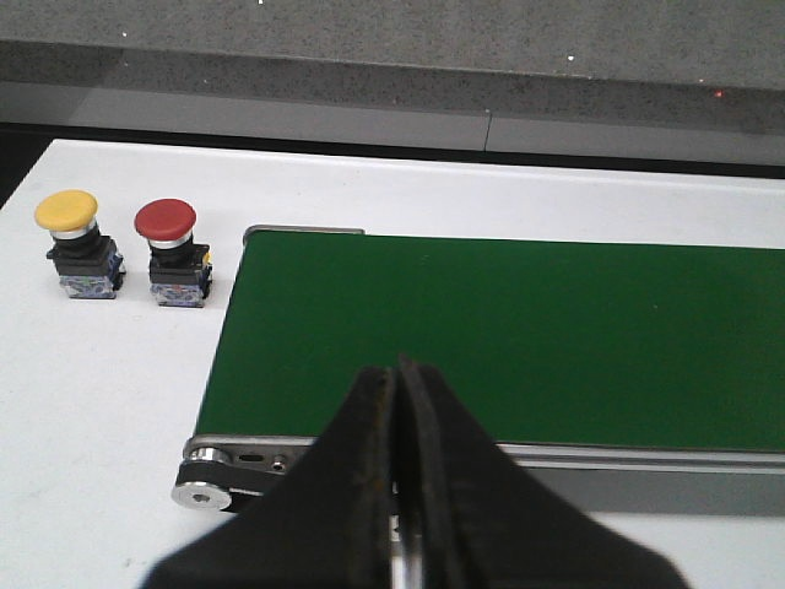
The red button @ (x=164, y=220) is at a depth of 40 cm.
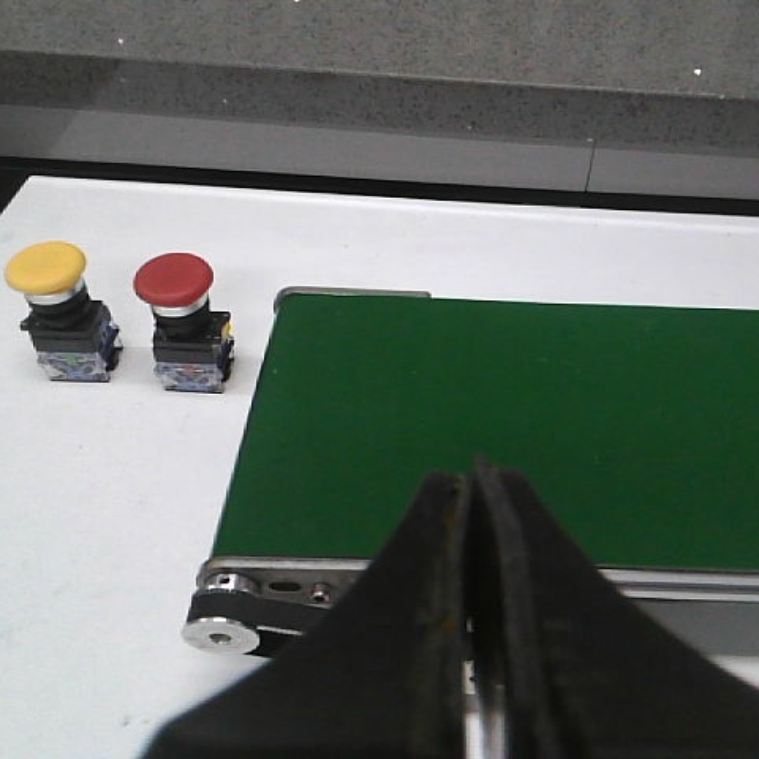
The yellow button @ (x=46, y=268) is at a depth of 40 cm.
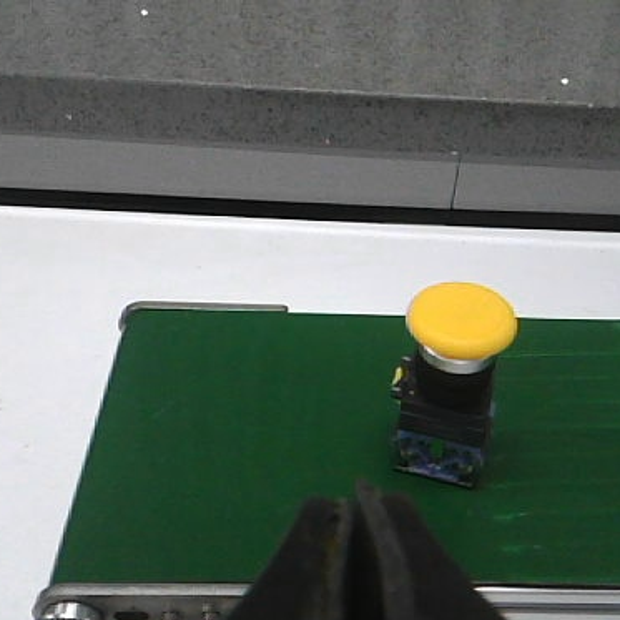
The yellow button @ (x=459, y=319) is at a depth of 28 cm.
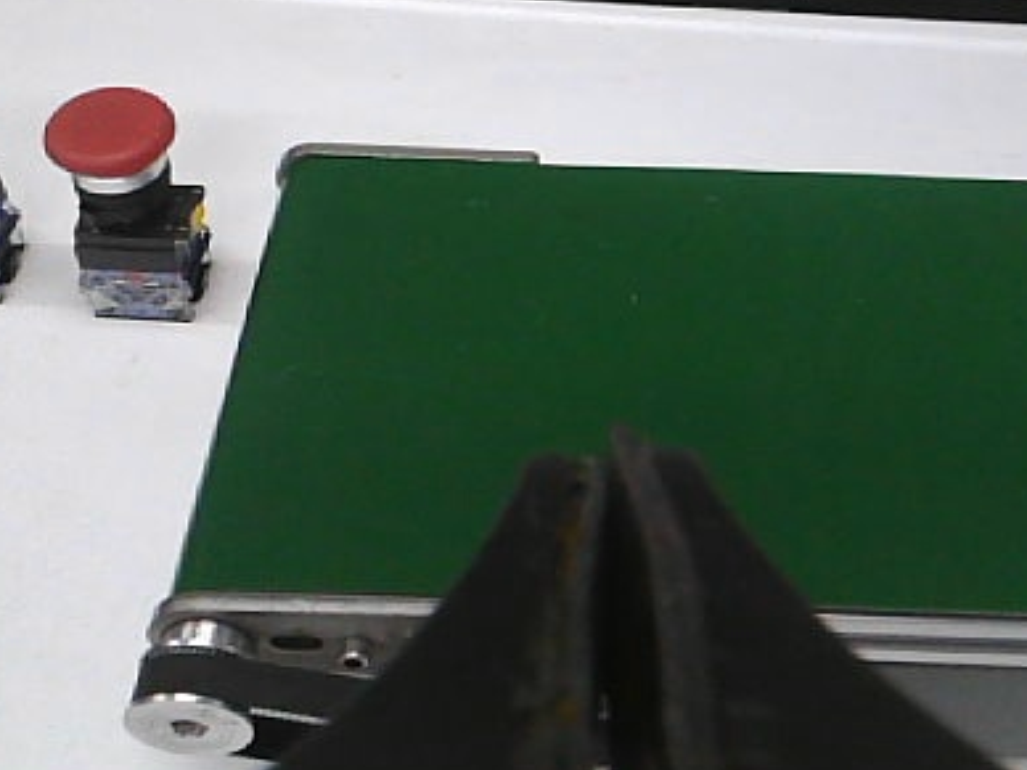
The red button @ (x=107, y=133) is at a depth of 40 cm.
